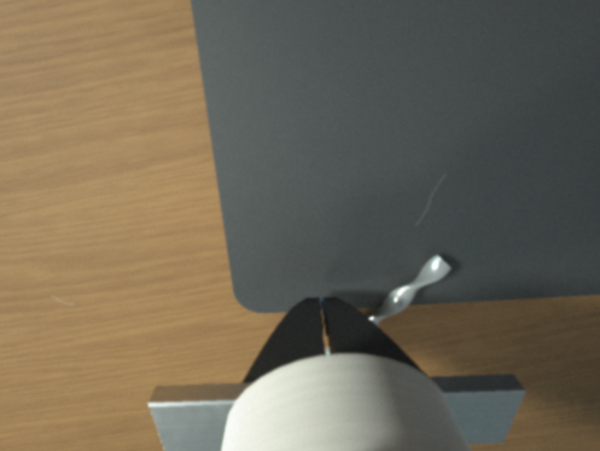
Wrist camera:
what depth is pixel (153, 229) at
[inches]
4.9 in
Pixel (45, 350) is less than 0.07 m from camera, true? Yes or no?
no
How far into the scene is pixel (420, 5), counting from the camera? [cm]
9.7 cm
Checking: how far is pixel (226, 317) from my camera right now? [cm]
14.6 cm
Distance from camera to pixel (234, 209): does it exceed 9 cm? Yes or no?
yes
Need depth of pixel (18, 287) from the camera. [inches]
5.2 in
